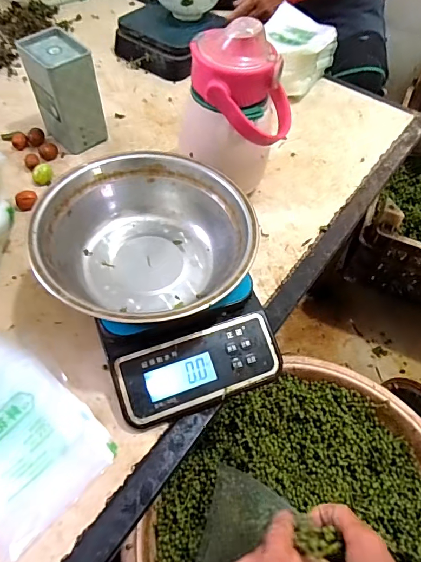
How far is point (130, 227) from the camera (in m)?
0.348
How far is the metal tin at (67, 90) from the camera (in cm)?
54.2
